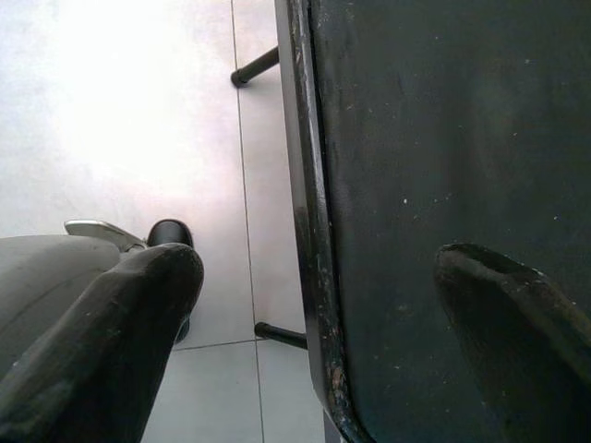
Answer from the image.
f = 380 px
Input: Is it the case that pixel (311, 124) is closer to the camera than pixel (235, 41)?
[a] Yes [b] No
Output: a
Input: Tell me if pixel (326, 76) is farther away than pixel (193, 418).
[a] No [b] Yes
Output: a
Input: is pixel (130, 103) closer than 40 in to the camera
[a] No [b] Yes
Output: b
Input: Give me the range from the camera to pixel (16, 99).
[a] 136.3 in [b] 39.8 in [c] 73.7 in [d] 21.5 in
Output: d
